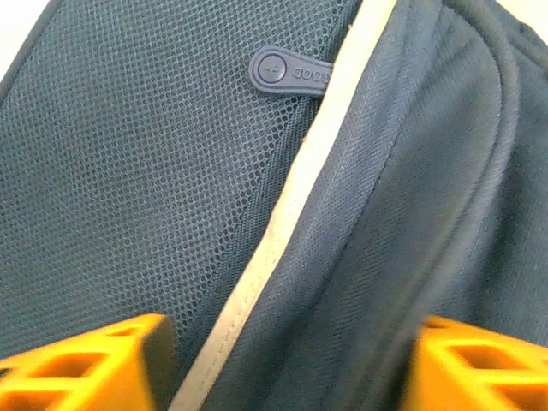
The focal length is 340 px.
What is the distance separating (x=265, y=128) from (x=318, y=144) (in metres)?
0.016

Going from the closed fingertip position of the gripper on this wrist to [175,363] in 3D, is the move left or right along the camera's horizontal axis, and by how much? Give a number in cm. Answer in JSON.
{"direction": "left", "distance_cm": 2.7}

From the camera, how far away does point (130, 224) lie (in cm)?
9.5

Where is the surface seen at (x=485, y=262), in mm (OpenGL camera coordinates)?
(62, -17, -97)

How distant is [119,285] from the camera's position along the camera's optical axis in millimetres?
92

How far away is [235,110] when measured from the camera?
3.82 inches

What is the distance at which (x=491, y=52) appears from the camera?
3.66 inches

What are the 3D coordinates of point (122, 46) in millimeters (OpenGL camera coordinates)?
(-46, 49, -103)

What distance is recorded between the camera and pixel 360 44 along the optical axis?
0.298ft

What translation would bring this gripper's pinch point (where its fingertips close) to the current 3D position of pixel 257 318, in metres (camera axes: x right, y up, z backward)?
(-0.005, 0.006, 0.009)

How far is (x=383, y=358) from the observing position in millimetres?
76

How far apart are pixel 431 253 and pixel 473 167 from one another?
2.4 cm

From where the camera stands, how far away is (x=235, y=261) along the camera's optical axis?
0.090 meters

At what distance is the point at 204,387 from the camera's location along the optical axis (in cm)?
8.3

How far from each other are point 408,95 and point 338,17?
3.0cm

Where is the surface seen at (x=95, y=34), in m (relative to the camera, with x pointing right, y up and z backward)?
(-0.056, 0.054, -0.105)

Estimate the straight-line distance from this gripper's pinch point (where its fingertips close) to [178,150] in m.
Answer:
0.058

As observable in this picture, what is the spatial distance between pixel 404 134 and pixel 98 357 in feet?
0.315

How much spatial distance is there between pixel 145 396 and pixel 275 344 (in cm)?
3.2

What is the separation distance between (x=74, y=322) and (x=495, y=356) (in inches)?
4.07

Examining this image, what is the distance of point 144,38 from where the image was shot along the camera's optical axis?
102 mm
